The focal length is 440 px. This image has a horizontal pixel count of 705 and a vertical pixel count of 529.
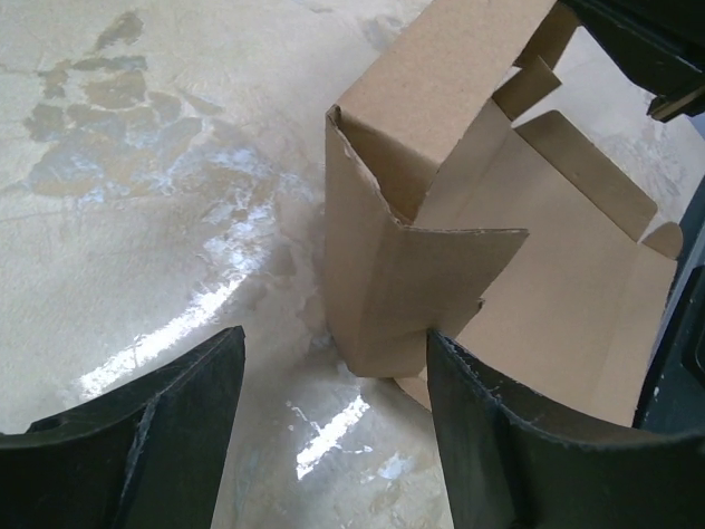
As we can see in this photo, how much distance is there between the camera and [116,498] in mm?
69

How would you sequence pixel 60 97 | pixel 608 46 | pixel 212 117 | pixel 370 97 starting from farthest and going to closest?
pixel 212 117
pixel 60 97
pixel 608 46
pixel 370 97

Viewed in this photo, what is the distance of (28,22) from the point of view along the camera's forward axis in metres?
0.203

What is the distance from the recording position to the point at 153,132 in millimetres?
211

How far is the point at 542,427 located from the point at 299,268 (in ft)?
0.526

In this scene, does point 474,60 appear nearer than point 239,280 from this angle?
Yes

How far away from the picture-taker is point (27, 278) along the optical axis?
0.166 meters

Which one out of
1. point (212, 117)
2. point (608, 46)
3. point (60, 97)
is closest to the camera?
point (608, 46)

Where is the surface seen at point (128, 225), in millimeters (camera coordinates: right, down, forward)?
(-98, -17, 190)

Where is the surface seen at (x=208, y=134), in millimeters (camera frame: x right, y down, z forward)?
(-74, -66, 223)

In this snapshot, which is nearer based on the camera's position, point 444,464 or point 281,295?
point 444,464

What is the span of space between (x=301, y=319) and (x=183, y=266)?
0.193ft

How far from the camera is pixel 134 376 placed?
17.0 centimetres

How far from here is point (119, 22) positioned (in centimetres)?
22.4

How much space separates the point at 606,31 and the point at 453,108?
0.319 feet

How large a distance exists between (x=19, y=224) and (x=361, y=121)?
0.151 m

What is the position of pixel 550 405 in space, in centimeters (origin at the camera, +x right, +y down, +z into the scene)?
(3.9, 2.8, 8.4)

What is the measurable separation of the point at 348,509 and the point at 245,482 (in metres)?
0.047

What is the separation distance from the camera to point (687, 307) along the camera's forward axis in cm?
36.0

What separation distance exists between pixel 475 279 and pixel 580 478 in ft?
0.238

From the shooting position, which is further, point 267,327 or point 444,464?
point 267,327

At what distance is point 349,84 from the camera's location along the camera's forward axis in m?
0.282

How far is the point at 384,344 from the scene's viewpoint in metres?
0.160
